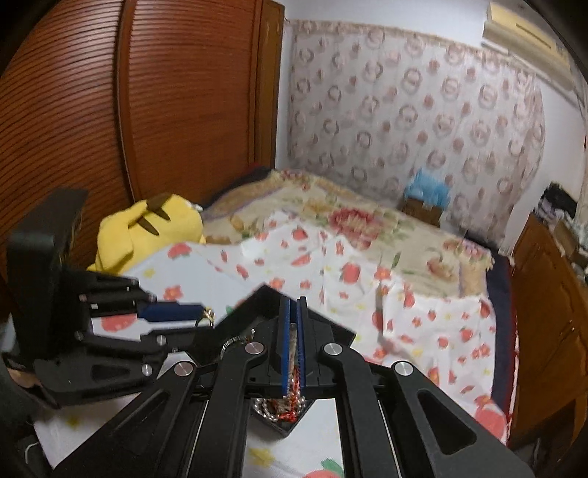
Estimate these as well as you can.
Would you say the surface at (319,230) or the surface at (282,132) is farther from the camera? the surface at (282,132)
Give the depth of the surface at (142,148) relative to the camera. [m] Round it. about 0.66 m
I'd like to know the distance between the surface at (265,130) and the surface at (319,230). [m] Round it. about 1.44 m
